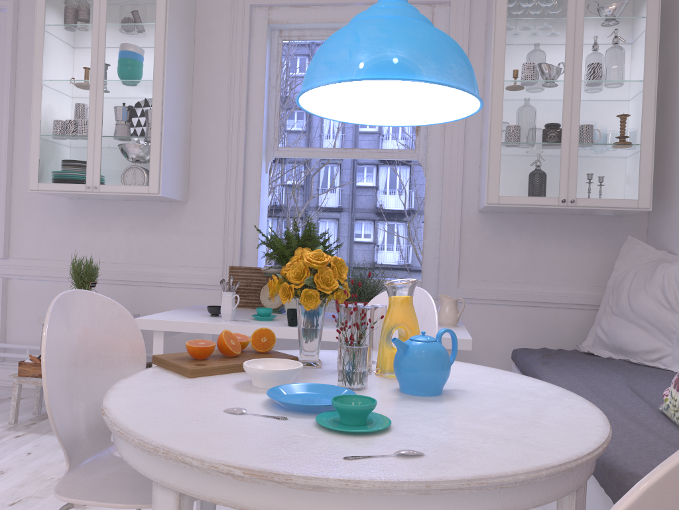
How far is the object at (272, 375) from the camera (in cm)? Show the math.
Edges: (243, 367), (302, 367)
Real size ~ 14.7 cm
Apparent size = 302 - 243 = 59 px
Focal length ~ 590 px
Distance = focal length * real size / apparent size = 590 * 14.7 / 59 = 147.0 cm
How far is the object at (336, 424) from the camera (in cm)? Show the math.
Edges: (316, 420), (391, 423)
Real size ~ 14.5 cm
Apparent size = sqrt((391 - 316)**2 + (423 - 420)**2) = 75 px
Distance = focal length * real size / apparent size = 590 * 14.5 / 75 = 114.1 cm
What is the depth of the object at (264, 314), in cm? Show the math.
Edges: (251, 315), (274, 315)
Real size ~ 10.9 cm
Apparent size = 274 - 251 = 23 px
Distance = focal length * real size / apparent size = 590 * 10.9 / 23 = 279.6 cm
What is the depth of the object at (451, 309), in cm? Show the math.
Edges: (447, 295), (447, 327)
Real size ~ 15.7 cm
Apparent size = 327 - 295 = 32 px
Distance = focal length * real size / apparent size = 590 * 15.7 / 32 = 289.5 cm
